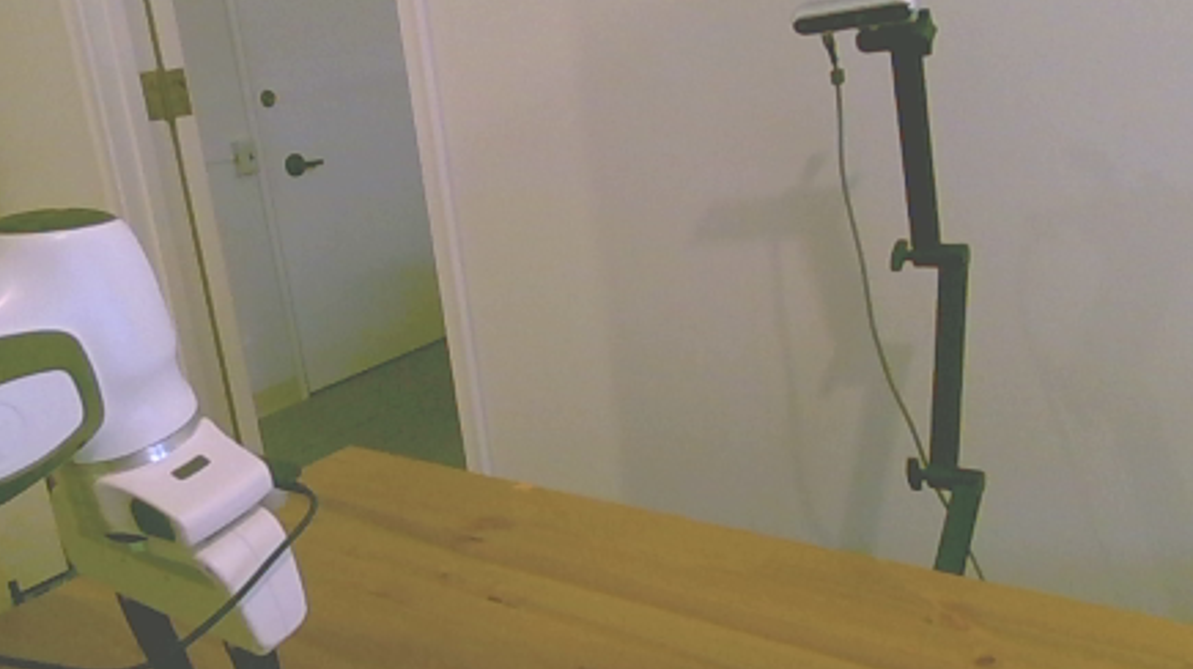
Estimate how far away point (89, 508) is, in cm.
61.8
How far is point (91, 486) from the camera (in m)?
0.608
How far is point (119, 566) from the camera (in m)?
0.685
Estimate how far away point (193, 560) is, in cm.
62.9
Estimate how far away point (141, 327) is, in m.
0.593
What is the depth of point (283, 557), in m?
0.619
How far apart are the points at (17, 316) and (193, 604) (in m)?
0.204
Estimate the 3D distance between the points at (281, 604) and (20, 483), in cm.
15.8
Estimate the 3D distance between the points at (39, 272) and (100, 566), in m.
0.234
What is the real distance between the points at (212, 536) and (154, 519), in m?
0.033
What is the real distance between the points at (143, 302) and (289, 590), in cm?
18.1
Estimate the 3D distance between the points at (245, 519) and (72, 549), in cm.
17.9
